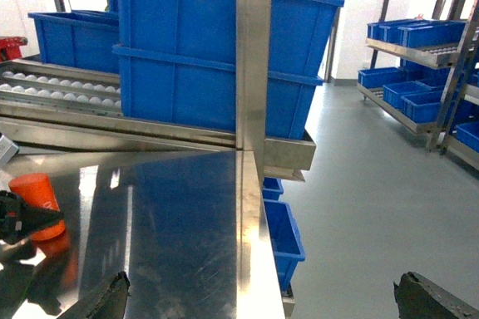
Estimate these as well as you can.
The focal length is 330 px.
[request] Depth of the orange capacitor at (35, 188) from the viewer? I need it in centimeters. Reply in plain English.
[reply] Somewhere near 41.6 cm.
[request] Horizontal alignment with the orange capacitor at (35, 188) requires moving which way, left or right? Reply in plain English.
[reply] Looks like left.
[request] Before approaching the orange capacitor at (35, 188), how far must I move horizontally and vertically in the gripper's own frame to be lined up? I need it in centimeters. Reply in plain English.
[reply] Move the gripper 26.3 cm left and 11.9 cm down.
